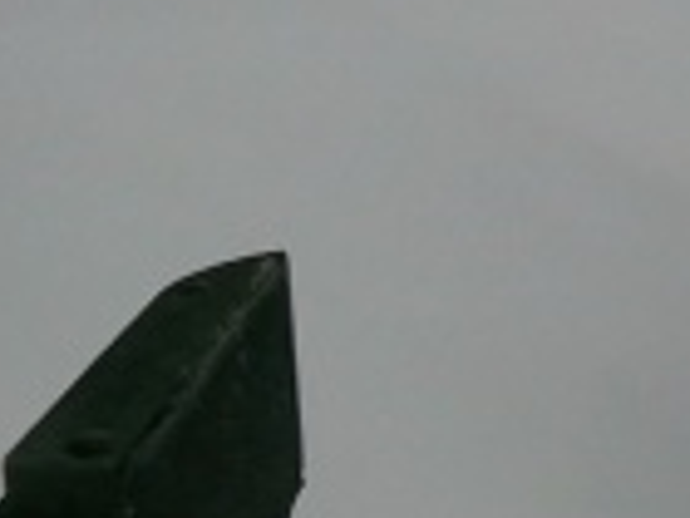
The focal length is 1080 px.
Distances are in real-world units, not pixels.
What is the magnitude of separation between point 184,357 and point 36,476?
1.6 cm

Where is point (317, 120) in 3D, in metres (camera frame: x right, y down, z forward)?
(-0.008, -0.047, 0.374)

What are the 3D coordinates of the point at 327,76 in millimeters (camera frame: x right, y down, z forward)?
(-5, -65, 388)

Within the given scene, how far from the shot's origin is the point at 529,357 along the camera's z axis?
0.305 m

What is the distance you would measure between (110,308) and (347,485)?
0.308 ft

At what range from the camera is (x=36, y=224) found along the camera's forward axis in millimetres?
359

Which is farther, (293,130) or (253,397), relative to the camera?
(293,130)

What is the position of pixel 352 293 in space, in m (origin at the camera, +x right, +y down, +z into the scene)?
(0.003, 0.010, 0.326)

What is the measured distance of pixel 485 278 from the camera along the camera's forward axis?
324 mm

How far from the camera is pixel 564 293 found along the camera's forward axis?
317 mm

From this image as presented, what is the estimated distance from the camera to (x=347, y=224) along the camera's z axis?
0.344 m

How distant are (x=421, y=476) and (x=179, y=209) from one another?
0.123 metres

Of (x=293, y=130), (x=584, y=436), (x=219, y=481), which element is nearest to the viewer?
(x=219, y=481)

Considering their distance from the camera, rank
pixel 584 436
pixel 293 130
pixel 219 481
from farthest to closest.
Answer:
pixel 293 130, pixel 584 436, pixel 219 481

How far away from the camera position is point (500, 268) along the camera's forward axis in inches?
12.84

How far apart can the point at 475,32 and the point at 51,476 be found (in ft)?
1.128

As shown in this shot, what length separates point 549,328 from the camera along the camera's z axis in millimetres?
310

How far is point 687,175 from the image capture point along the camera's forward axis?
0.341m

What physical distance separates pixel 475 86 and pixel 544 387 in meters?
0.125

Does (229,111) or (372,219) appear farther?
(229,111)

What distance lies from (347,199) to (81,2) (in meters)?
0.146

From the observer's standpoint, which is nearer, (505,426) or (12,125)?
(505,426)

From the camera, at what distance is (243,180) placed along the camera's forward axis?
0.361 m
